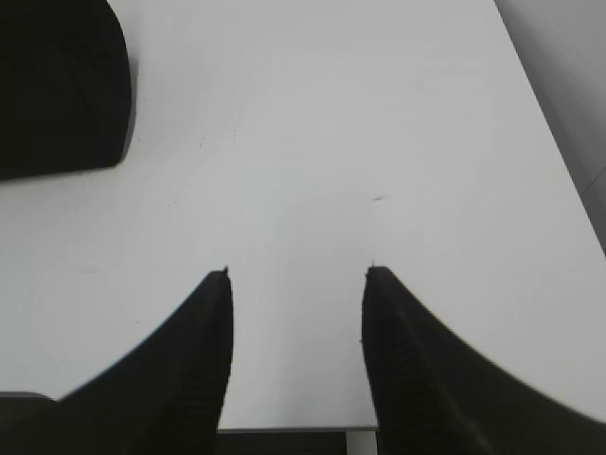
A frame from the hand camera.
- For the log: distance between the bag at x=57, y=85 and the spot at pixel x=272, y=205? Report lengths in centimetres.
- They're about 18.0 cm apart.
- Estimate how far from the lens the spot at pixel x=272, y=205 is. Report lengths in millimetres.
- Estimated at 376 mm.
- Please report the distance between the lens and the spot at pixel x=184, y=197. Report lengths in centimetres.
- Its depth is about 37.9 cm.
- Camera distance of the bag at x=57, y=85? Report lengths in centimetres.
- About 34.2 cm from the camera.
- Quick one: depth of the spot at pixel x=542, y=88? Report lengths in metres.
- 0.511 m or so.
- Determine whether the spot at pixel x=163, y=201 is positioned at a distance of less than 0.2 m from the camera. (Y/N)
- N
